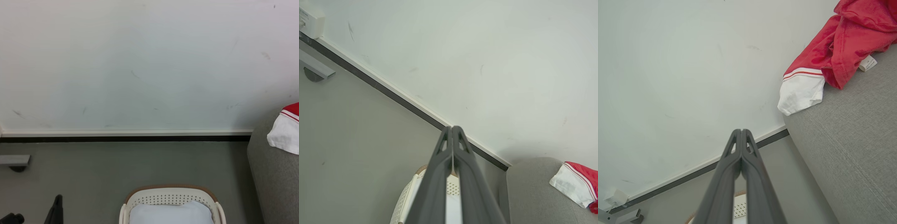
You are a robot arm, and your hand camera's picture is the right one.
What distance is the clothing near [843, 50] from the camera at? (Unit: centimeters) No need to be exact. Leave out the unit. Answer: 27
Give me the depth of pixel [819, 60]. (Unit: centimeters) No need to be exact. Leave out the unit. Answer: 32
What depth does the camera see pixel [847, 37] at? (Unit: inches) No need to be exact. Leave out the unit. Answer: 11
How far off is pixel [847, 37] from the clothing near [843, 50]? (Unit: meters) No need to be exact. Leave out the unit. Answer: 0.04
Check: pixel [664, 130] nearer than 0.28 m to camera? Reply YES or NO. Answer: NO
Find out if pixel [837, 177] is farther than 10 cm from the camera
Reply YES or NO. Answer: YES
